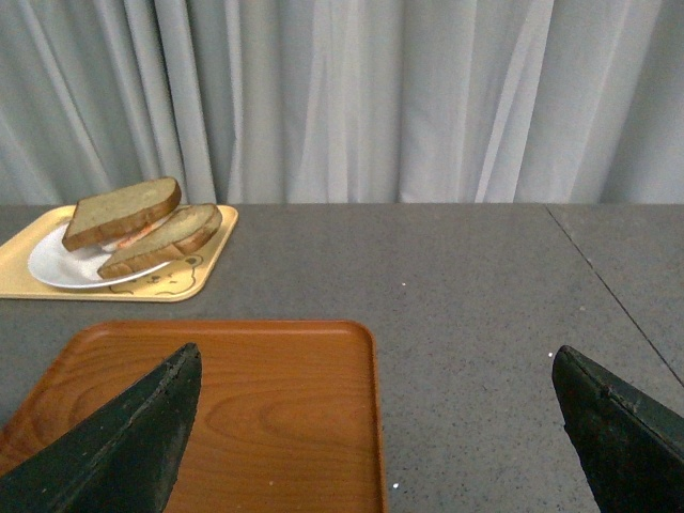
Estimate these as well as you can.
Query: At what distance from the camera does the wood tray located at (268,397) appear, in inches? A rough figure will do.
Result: About 15 inches.
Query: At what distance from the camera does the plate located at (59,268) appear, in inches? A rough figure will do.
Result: About 21 inches.
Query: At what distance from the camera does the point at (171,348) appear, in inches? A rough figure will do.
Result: About 17 inches.
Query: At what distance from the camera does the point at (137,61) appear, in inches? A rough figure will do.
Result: About 23 inches.
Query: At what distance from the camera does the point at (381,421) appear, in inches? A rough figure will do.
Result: About 14 inches.
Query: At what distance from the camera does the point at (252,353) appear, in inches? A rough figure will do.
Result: About 17 inches.
